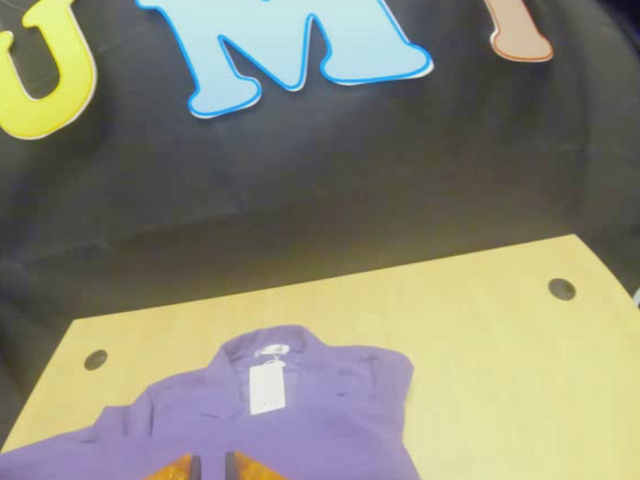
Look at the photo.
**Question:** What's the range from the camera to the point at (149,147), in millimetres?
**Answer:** Looks like 510 mm.

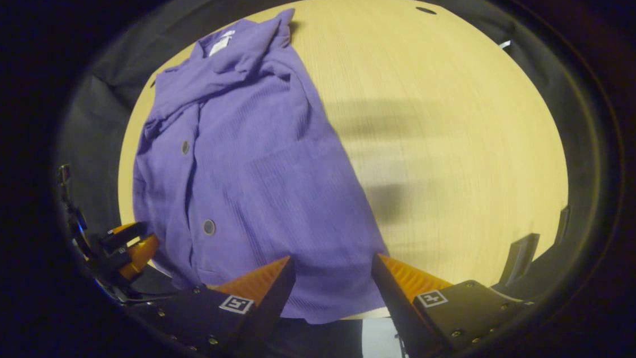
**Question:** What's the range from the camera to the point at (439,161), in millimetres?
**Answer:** Looks like 145 mm.

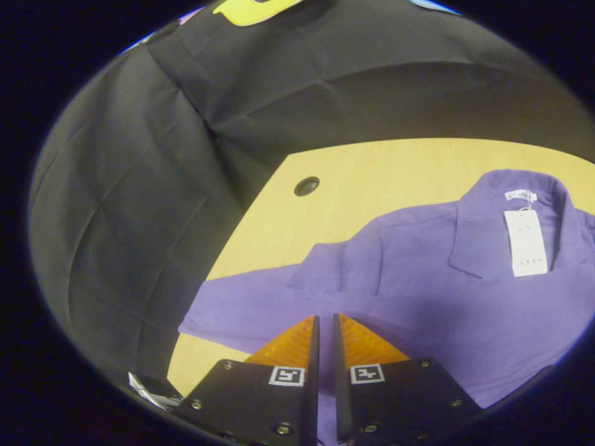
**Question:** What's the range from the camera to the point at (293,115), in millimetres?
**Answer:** Looks like 420 mm.

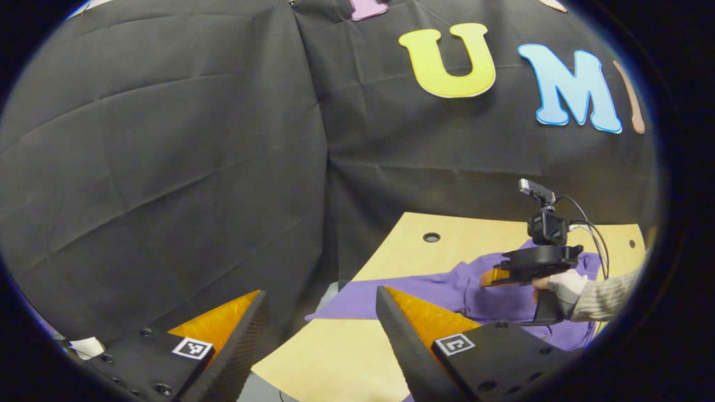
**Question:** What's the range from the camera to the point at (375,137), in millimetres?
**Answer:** Looks like 958 mm.

